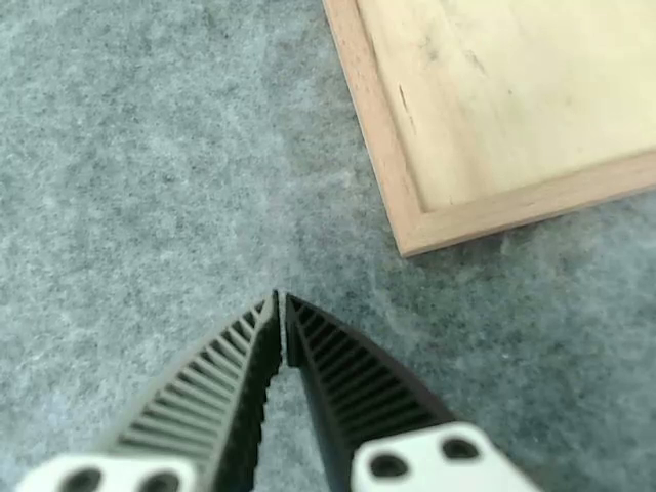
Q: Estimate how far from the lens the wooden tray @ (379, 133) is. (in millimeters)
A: It's 153 mm away.
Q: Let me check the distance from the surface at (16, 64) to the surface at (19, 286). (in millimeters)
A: Looks like 90 mm.
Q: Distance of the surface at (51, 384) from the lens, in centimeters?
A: The camera is 15.5 cm from the surface at (51, 384).
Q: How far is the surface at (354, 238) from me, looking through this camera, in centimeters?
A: Around 15.3 cm.
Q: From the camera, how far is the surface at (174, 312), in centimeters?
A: Its depth is about 15.5 cm.
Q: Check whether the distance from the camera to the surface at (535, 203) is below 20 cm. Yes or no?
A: yes
